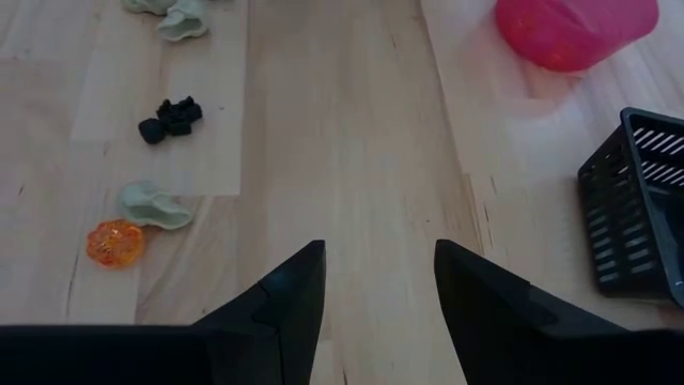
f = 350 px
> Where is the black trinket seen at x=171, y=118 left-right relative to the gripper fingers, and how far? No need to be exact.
Left: 11 cm
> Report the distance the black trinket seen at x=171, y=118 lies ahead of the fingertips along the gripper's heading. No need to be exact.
10 cm
